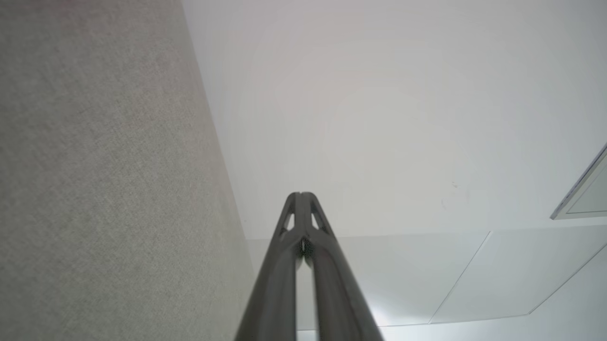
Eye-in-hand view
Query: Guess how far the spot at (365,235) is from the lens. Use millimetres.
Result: The camera sees the spot at (365,235) at a depth of 838 millimetres.
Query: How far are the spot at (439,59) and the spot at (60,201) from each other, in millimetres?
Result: Measured in 3D, the distance from the spot at (439,59) to the spot at (60,201) is 603 millimetres.
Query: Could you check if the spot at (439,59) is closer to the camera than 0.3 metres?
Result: no
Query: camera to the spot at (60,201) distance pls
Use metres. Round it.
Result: The range from the camera to the spot at (60,201) is 0.13 metres.
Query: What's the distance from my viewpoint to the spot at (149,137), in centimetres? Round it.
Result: The distance from the camera to the spot at (149,137) is 21 centimetres.
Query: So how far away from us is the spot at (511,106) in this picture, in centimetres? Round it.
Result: Looking through the camera, the spot at (511,106) is about 51 centimetres away.
